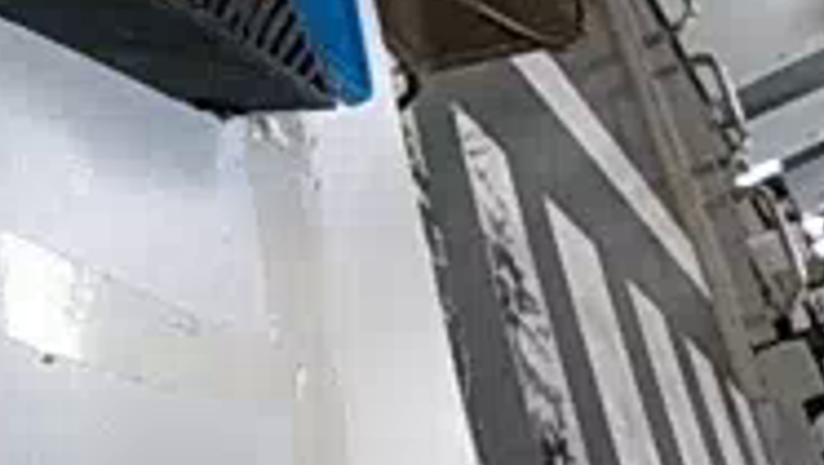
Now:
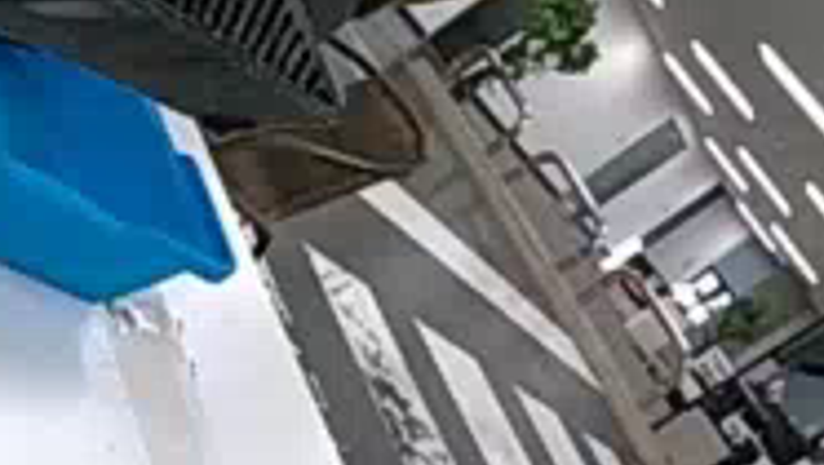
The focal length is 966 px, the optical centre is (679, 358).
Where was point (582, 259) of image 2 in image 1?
[719, 168]
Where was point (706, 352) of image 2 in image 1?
[823, 286]
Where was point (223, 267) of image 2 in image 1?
[361, 92]
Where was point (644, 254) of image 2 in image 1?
[782, 177]
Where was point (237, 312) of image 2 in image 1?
[368, 137]
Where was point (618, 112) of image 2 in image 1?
[784, 27]
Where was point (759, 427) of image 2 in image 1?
out of view
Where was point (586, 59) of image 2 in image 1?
out of view
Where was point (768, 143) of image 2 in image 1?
out of view
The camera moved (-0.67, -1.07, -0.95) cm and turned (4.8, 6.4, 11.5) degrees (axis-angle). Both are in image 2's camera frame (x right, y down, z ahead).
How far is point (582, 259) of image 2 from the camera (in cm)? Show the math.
In image 1: (719, 168)
Lens distortion: small
With the camera's turn undone = (719, 168) rotated by (-4.8, -6.4, -11.5) degrees = (581, 257)
Disparity in y = 257 - 259 = -2 px, too small to triangulate
Depth by eye ≈ 732.7 cm
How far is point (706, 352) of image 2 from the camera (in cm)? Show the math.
In image 1: (823, 286)
Lens distortion: small
With the camera's turn undone = (823, 286) rotated by (-4.8, -6.4, -11.5) degrees = (705, 351)
Disparity in x = 705 - 706 = -1 px, too small to triangulate
Depth by eye ≈ 770.3 cm
